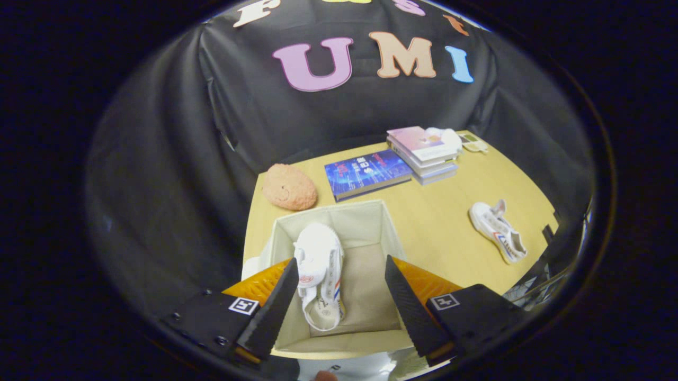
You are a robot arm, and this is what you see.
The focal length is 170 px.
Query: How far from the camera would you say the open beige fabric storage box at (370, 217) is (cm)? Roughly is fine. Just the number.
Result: 31
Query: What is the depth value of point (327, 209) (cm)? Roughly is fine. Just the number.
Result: 29
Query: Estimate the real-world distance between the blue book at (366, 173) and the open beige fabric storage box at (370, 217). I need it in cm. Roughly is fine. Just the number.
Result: 25
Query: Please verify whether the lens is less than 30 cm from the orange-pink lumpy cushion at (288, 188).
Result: No
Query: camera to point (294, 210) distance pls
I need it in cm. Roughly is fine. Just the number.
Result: 50
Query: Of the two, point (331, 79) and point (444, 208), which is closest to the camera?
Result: point (444, 208)
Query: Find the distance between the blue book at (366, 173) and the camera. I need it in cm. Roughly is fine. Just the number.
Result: 53
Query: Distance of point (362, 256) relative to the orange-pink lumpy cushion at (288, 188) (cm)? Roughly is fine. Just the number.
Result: 28
